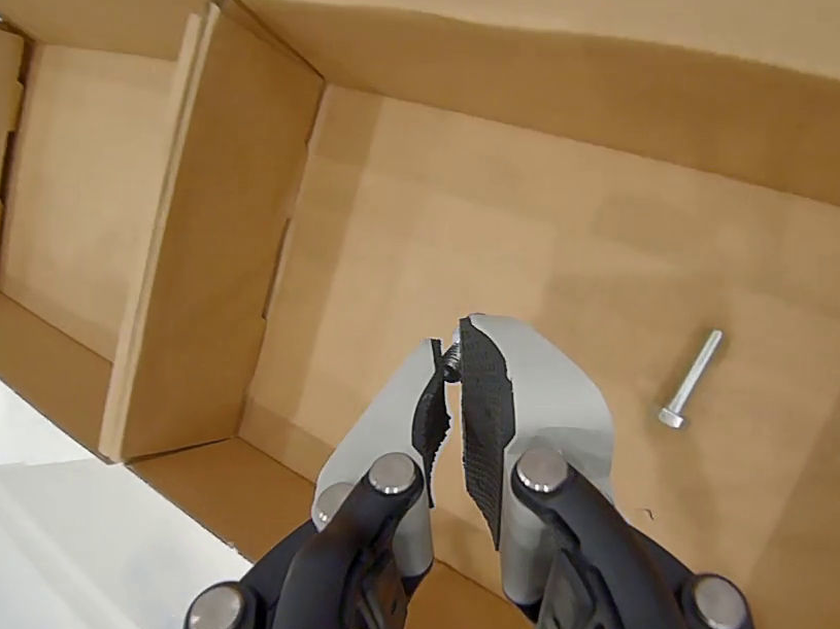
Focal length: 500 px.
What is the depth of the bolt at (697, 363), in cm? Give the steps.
Actual span ≈ 4.0 cm
Edges: (667, 426), (715, 329)
Span in the image = √((715 − 667)² + (426 − 329)²) = 108 px
Distance from the camera = focal length × actual span ÷ span in the image = 500 × 4.0 ÷ 108 = 18.5 cm
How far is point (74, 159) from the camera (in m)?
0.343
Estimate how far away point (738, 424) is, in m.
0.185
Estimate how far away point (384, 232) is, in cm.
24.5
